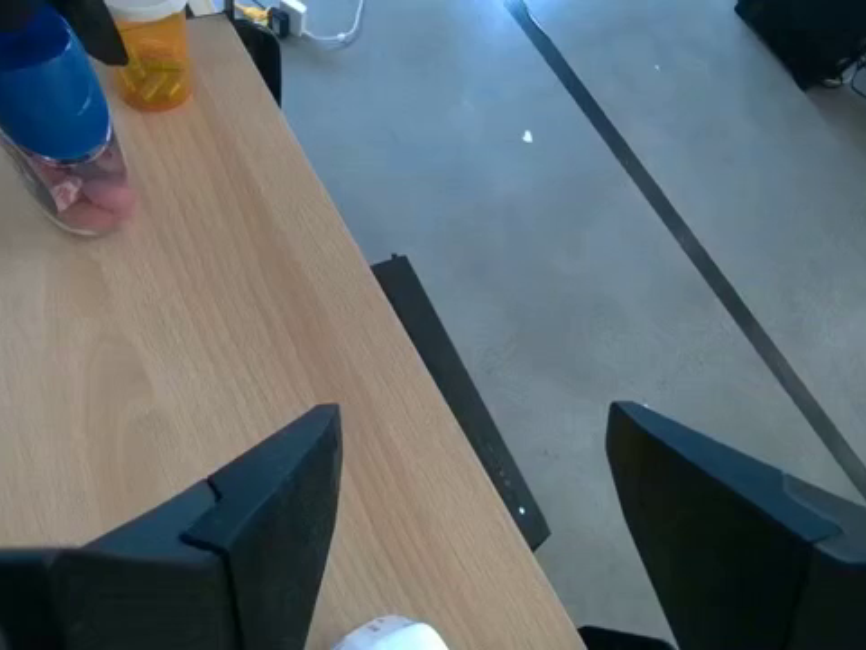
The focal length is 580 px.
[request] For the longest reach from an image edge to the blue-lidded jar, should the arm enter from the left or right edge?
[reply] right
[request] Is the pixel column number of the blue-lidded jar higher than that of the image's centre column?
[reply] no
